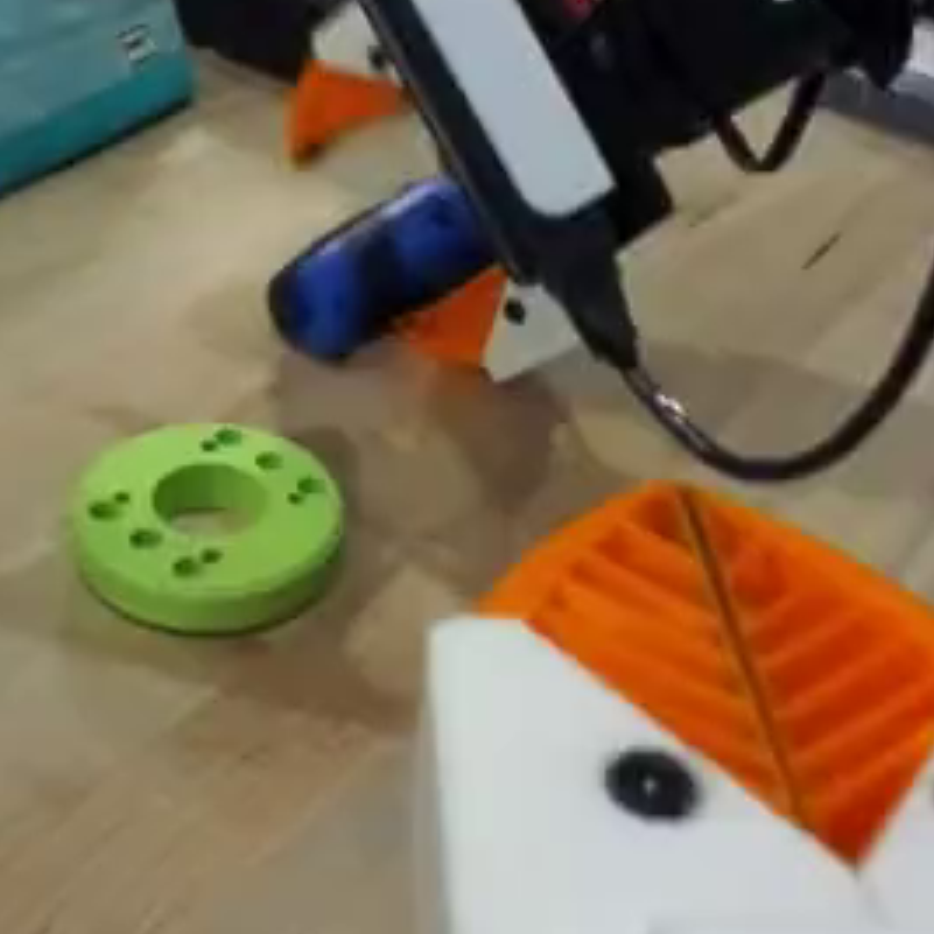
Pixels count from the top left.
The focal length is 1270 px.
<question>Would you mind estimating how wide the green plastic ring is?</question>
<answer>approx. 8.5 centimetres</answer>
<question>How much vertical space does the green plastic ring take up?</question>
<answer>approx. 2.1 centimetres</answer>
